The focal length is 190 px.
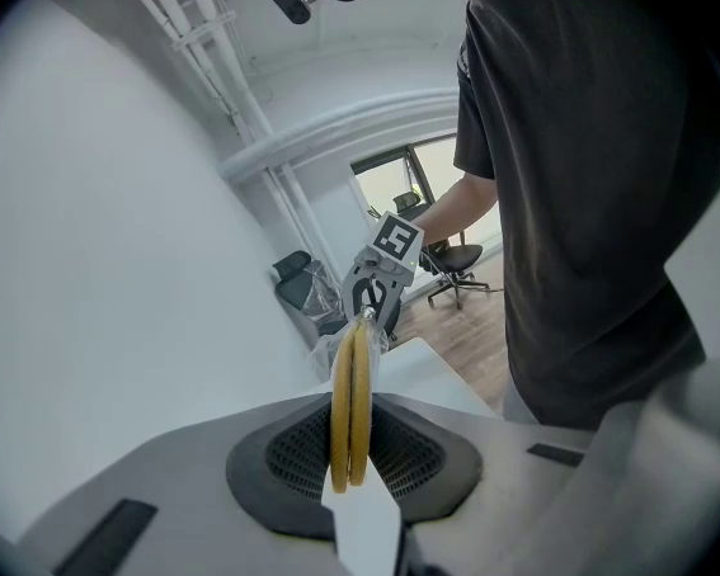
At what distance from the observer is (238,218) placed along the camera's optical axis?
1.305 metres

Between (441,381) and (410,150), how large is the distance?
277.9 centimetres

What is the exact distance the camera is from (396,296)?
12.23 inches

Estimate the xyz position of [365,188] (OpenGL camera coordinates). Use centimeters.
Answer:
(7.2, 125.2, -227.2)

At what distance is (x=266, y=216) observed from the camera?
6.218 ft

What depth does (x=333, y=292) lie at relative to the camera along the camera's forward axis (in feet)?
5.401

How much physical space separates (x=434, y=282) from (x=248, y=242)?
7.085 feet

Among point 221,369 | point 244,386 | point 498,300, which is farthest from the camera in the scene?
point 498,300

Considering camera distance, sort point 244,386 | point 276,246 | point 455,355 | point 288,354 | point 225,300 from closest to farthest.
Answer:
point 244,386, point 225,300, point 288,354, point 455,355, point 276,246

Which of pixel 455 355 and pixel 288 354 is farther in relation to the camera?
pixel 455 355

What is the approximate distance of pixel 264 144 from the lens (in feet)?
4.231

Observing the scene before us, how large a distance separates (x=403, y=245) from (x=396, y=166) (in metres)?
2.601

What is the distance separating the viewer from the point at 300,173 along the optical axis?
185.0 centimetres

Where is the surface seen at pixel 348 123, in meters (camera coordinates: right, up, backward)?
(-0.089, 1.574, -1.526)

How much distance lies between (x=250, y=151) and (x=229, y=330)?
1523 mm

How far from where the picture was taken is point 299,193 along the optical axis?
1.769m

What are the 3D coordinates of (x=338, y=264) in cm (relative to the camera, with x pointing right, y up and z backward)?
(-23.7, 26.1, -209.3)

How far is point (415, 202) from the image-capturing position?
6.989 feet

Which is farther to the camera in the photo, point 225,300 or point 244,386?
point 225,300

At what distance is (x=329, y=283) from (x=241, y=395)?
1223 mm

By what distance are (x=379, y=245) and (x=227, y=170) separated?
1.802 metres

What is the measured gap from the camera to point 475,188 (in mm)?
340

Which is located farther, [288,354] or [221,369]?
[288,354]
